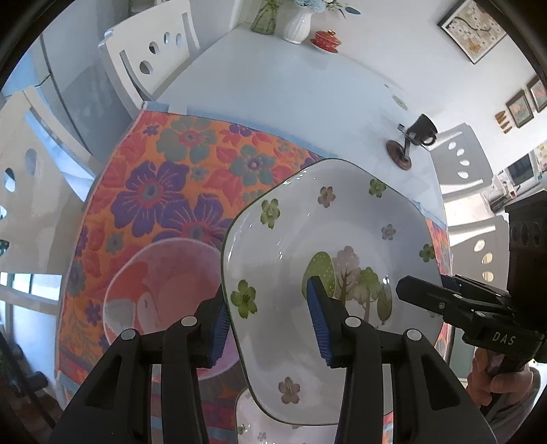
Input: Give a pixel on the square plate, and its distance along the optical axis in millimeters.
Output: Not in frame
Input: Could you estimate how far the flowered mat at [164, 191] is from the camera?
Output: 248 mm
Input: Work out how far the spot at pixel [367, 77] is from the spot at pixel [228, 269].
Output: 862 mm
Input: At which pixel can you see a glazed plate, and how far away, in millimeters?
Output: [328, 239], 150 mm
Input: How much distance separates the camera from the spot at pixel [141, 156]?
Output: 249 mm
